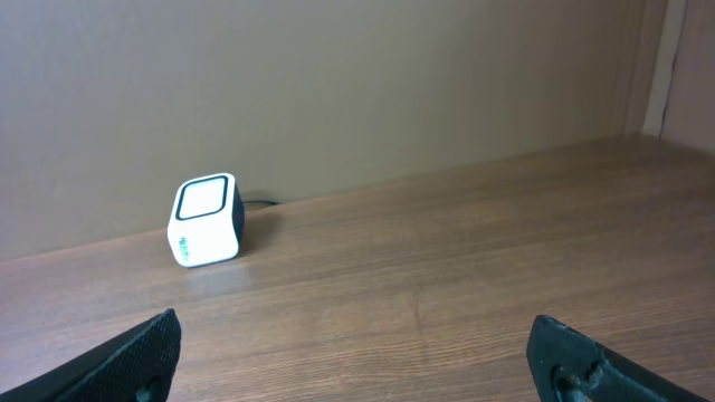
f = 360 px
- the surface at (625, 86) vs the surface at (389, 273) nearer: The surface at (389, 273).
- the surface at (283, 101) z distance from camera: 0.566 m.
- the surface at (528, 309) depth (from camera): 0.328 m.
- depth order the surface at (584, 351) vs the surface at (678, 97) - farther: The surface at (678, 97).
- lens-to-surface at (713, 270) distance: 0.332 m.
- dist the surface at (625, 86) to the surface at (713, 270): 0.395 m.
